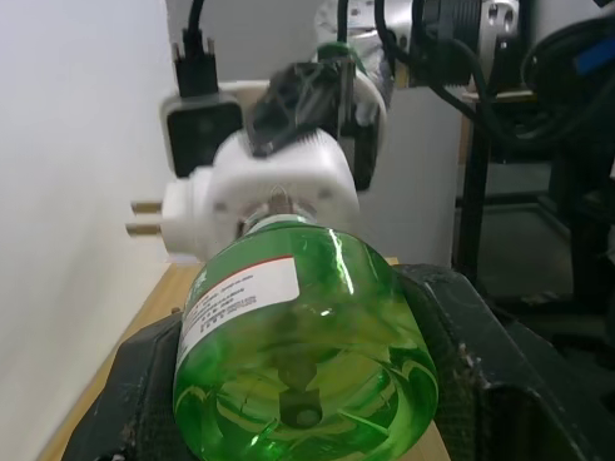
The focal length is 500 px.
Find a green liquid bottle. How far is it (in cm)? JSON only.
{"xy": [304, 383], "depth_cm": 8.0}
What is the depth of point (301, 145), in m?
0.162
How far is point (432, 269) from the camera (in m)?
0.087
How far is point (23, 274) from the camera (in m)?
0.369
